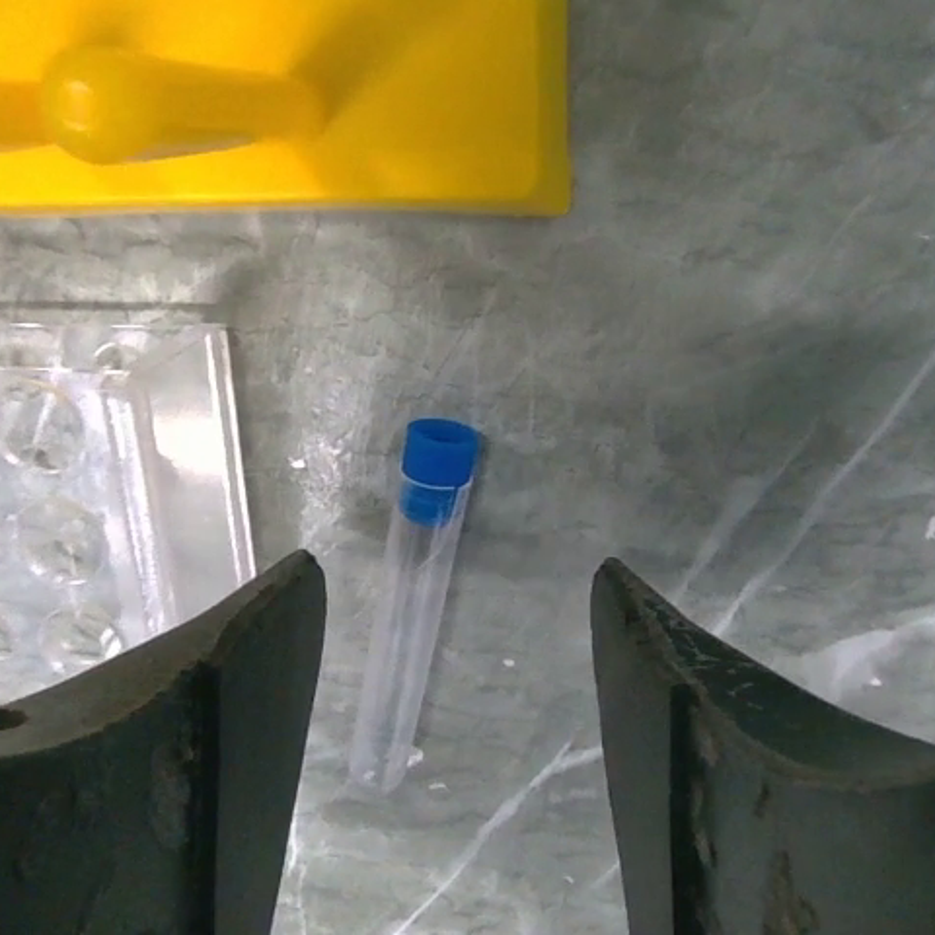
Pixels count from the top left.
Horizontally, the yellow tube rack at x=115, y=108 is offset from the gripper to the left.
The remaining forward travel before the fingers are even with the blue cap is 16 millimeters.
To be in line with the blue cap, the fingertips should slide 3 millimeters to the left.
